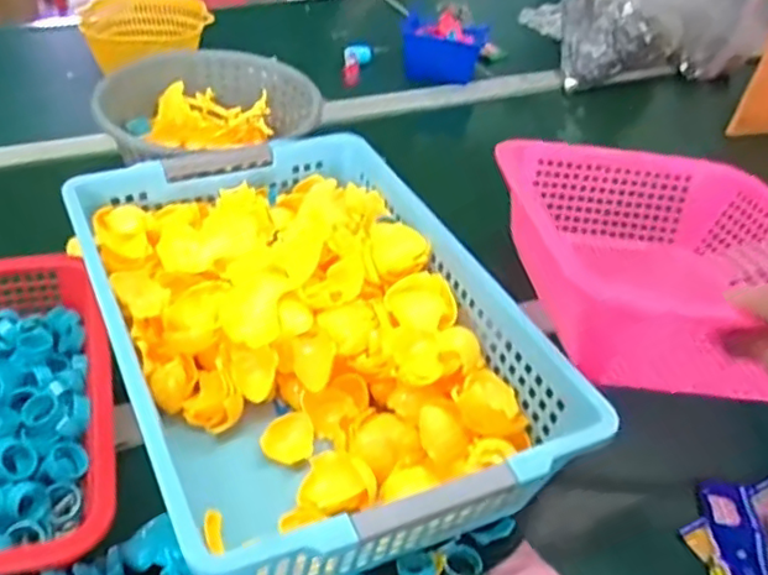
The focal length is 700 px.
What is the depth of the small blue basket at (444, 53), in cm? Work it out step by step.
Endpoints: (401, 39), (487, 39)
True size ≈ 12.9 cm
Size in the image = 487 − 401 = 86 px
Distance from the camera = focal length × true size ÷ size in the image = 700 × 12.9 ÷ 86 = 105.0 cm
